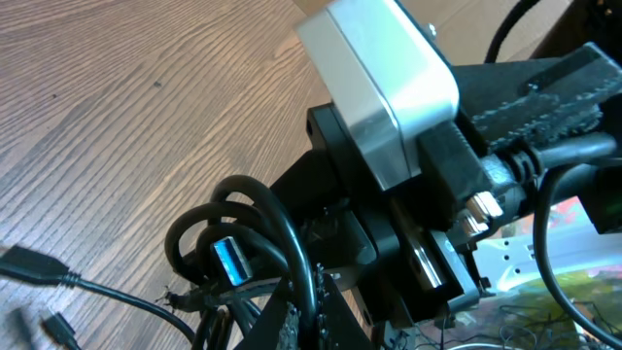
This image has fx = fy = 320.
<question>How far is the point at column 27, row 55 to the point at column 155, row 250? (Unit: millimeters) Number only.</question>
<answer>246</answer>
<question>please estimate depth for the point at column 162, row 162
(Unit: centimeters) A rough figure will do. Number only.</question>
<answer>38</answer>
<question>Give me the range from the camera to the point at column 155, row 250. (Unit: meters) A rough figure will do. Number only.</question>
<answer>0.33</answer>
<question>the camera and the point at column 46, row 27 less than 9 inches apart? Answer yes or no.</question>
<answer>No.</answer>
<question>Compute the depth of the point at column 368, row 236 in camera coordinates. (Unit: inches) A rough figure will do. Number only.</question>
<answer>5</answer>
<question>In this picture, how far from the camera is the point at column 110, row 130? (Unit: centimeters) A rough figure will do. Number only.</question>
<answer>35</answer>
